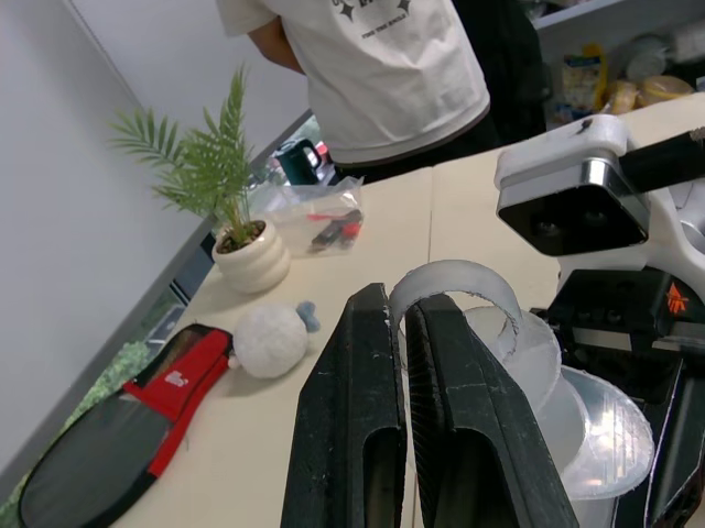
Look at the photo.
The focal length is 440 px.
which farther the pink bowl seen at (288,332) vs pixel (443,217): No pink bowl in view.
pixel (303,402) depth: 6.8 centimeters.
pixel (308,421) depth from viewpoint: 6.4 centimeters.
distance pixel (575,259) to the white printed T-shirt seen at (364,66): 76.0 centimeters.
